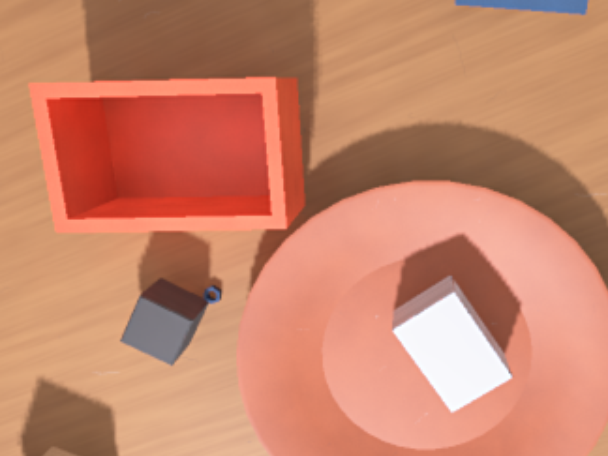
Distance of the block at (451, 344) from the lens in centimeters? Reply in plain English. The depth is 34.2 centimetres.
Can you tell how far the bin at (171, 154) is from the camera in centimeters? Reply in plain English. The depth is 37.6 centimetres.
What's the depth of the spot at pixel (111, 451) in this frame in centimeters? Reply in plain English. Maybe 43.4 centimetres.
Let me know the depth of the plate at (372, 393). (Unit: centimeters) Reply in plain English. Depth: 39.0 centimetres.
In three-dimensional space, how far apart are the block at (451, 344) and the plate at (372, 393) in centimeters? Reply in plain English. ~7.4 centimetres
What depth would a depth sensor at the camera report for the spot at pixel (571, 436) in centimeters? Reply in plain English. About 36.0 centimetres from the camera.
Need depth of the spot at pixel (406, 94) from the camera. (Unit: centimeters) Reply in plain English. Estimated at 34.9 centimetres.
